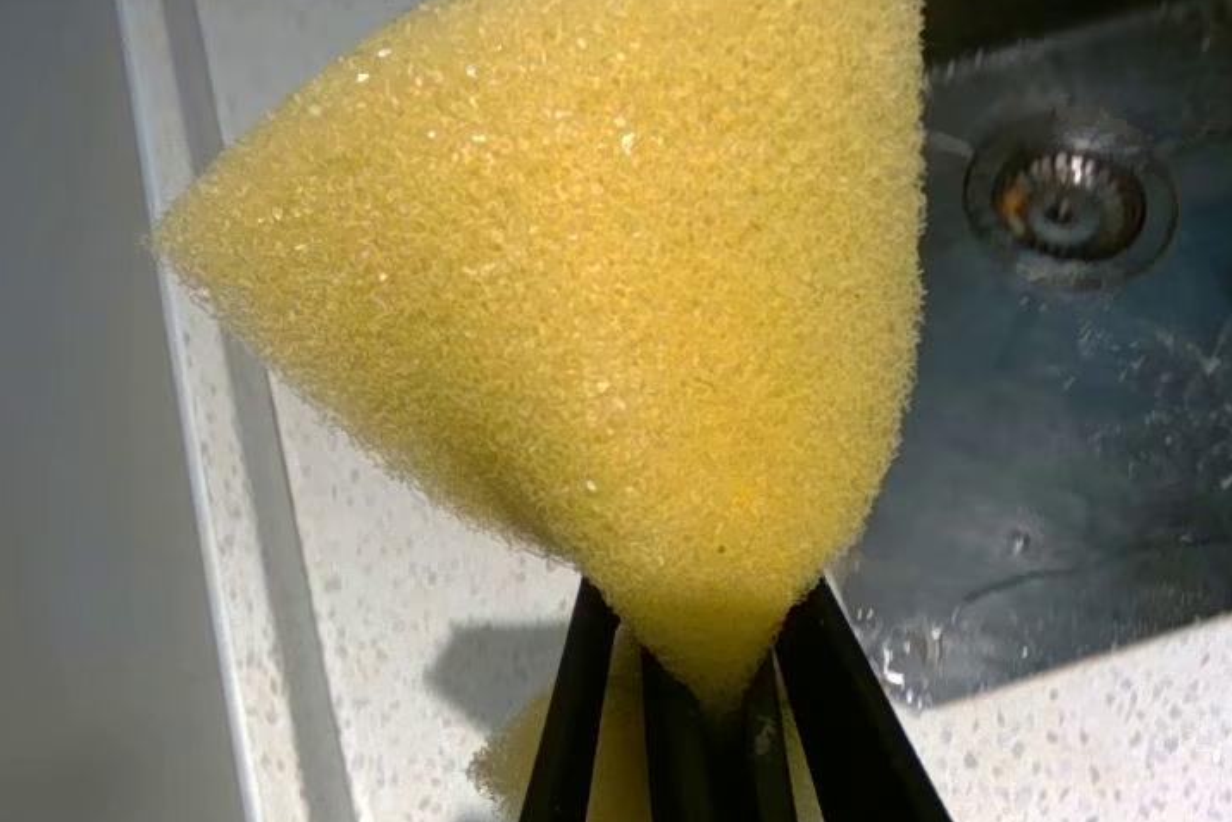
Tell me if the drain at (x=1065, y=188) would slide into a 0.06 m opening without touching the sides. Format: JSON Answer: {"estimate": false}
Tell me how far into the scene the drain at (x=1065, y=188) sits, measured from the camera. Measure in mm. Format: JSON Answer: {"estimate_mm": 641}
